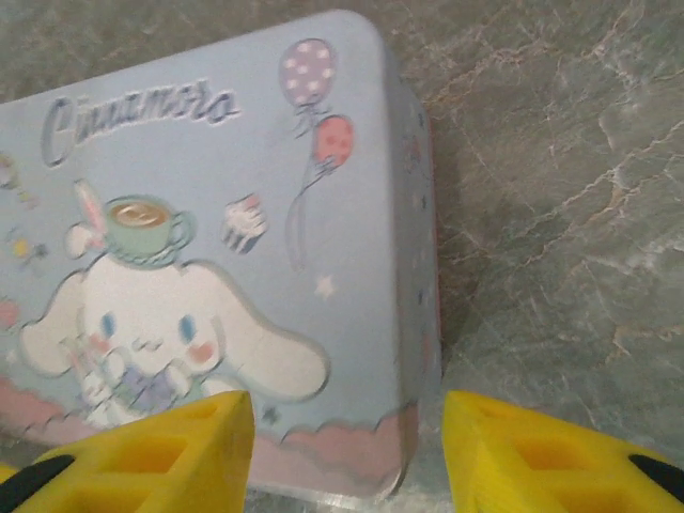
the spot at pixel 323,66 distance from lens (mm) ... 106
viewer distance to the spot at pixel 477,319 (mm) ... 167
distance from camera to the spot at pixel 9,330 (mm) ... 160
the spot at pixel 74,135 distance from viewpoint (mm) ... 140
